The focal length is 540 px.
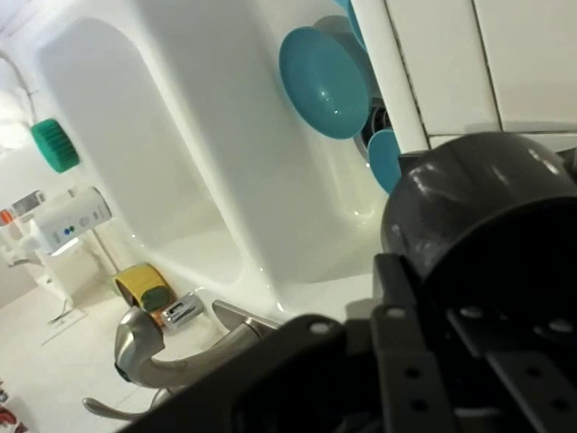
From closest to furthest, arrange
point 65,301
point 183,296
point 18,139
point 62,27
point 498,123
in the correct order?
point 498,123 → point 62,27 → point 183,296 → point 18,139 → point 65,301

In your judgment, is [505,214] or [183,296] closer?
[505,214]

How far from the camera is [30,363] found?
1105 millimetres

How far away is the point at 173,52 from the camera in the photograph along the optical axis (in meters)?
0.657

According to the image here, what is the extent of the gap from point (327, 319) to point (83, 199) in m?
1.034

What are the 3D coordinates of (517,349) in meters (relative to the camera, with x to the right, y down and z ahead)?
(0.045, 0.026, 0.105)

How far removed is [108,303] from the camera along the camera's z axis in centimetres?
122.0

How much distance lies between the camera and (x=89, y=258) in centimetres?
133.9

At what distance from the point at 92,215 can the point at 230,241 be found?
0.329 meters

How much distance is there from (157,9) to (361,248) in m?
0.398

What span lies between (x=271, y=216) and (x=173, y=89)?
0.698 feet

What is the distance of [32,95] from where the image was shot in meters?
1.113

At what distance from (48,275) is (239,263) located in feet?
2.347

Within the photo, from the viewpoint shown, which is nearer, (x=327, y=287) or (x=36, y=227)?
(x=327, y=287)

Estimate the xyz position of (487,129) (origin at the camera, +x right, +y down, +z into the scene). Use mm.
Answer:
(119, -52, 321)

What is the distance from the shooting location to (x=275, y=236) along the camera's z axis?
0.762 m

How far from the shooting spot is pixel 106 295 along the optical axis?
1.264 metres

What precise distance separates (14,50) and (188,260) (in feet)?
1.679

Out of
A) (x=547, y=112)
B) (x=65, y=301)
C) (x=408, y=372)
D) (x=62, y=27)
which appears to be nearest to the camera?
(x=408, y=372)

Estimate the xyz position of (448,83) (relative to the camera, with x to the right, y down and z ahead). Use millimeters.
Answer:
(97, -80, 325)

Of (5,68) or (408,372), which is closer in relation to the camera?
(408,372)

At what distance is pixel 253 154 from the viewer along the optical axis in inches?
29.19

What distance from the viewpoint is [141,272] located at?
1.043 m
